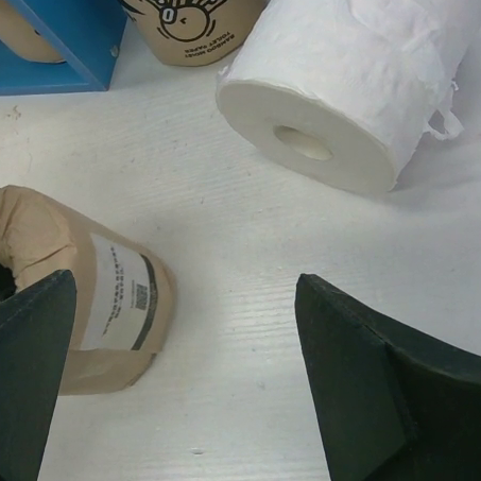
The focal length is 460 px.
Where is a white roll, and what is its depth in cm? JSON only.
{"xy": [336, 83], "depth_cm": 20.6}
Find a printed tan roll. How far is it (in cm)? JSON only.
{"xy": [38, 237], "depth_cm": 22.4}
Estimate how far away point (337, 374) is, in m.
0.108
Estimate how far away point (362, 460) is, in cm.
9.3
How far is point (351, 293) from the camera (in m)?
0.278
